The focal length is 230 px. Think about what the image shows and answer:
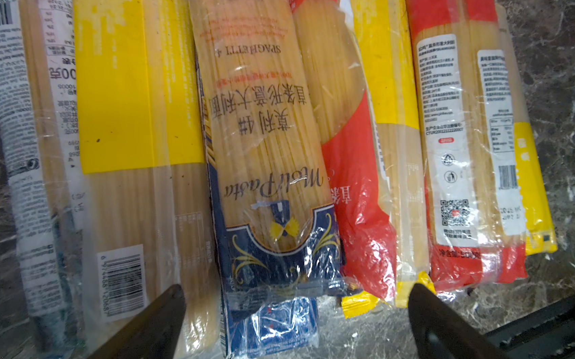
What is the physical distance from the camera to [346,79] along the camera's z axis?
0.557 ft

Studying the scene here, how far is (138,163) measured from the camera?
157 millimetres

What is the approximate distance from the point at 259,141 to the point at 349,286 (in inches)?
4.18

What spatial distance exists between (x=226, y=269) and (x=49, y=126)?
148mm

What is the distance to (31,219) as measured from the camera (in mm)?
151

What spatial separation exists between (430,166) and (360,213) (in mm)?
107

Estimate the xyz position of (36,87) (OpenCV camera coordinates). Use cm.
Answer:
(-16.9, -5.9, 15.6)

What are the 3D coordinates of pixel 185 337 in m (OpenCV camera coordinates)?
(-0.064, 0.093, 0.152)

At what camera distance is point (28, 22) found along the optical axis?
0.159 meters

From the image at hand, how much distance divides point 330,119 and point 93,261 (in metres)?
0.178

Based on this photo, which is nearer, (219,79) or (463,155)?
(219,79)

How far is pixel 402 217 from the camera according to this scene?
0.199 meters

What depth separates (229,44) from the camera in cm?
15.4

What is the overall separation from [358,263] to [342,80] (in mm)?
128

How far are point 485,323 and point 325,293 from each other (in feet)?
0.690

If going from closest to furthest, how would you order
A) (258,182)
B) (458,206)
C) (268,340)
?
1. (258,182)
2. (268,340)
3. (458,206)

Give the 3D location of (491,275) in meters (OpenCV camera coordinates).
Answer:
(0.180, 0.079, 0.201)

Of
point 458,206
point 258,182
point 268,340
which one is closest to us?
point 258,182

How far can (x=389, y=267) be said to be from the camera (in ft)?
0.530

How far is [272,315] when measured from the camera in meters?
0.169

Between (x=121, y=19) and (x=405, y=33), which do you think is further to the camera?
(x=405, y=33)

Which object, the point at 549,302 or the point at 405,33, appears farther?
the point at 549,302

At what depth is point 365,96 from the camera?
6.62 inches
